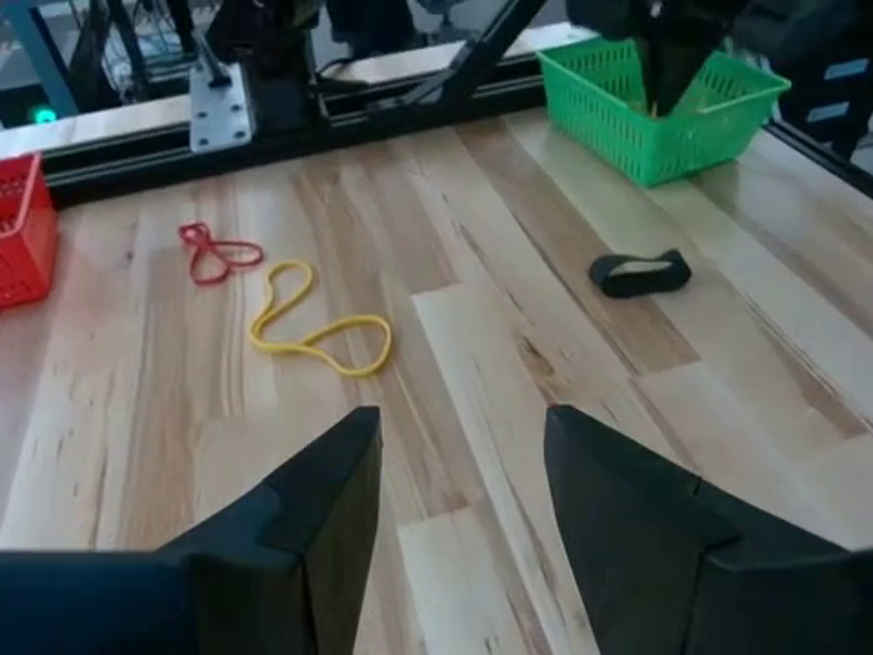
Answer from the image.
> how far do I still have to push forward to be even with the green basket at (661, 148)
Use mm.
314 millimetres ahead.
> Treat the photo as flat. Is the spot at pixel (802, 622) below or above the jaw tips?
The spot at pixel (802, 622) appears below the jaw tips in the photo.
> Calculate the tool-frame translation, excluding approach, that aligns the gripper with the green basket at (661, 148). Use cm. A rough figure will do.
It's 15 centimetres right and 4 centimetres up in the gripper's frame.
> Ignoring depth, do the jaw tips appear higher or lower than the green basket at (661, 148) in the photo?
The jaw tips are lower in the photo.
